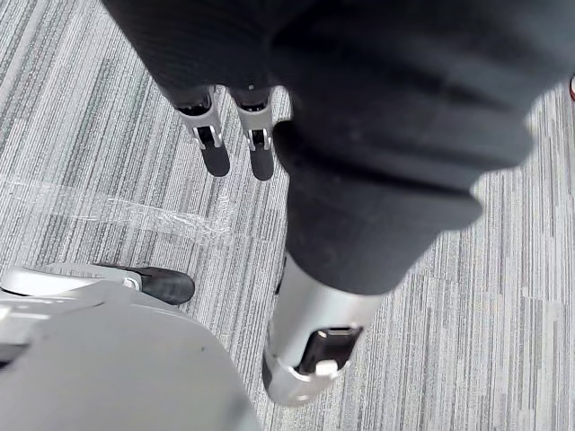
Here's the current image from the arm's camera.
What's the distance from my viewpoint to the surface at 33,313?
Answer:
around 16.9 centimeters
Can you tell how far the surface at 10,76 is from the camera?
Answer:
around 48.8 centimeters
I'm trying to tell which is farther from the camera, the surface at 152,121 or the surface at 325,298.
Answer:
the surface at 152,121
